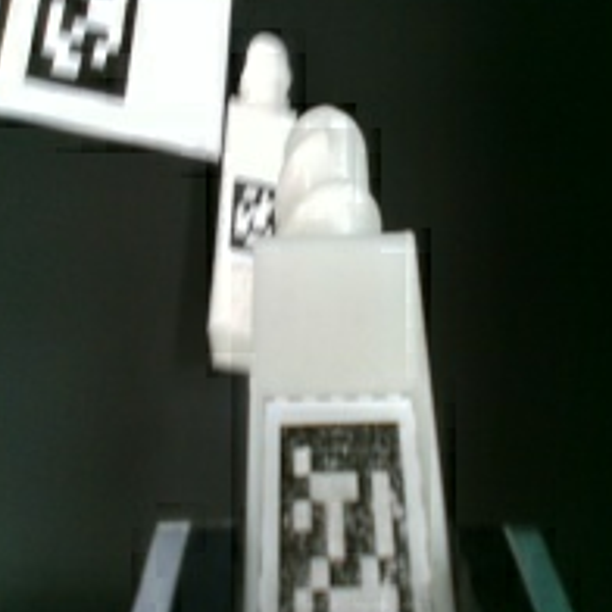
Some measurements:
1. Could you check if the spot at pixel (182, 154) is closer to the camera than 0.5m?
yes
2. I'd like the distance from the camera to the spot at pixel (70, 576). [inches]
7.9in
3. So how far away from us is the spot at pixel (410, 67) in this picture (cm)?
26.8cm
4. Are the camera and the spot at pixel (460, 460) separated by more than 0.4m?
no
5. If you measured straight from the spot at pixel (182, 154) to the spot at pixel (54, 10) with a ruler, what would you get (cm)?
7.8cm
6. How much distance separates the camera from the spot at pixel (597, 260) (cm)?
25.6cm
